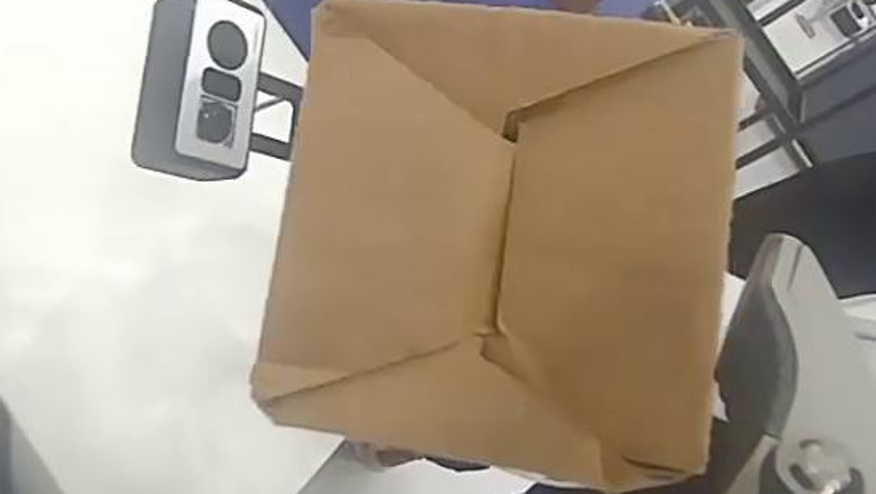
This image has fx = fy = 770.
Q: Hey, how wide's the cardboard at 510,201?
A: About 8.3cm.
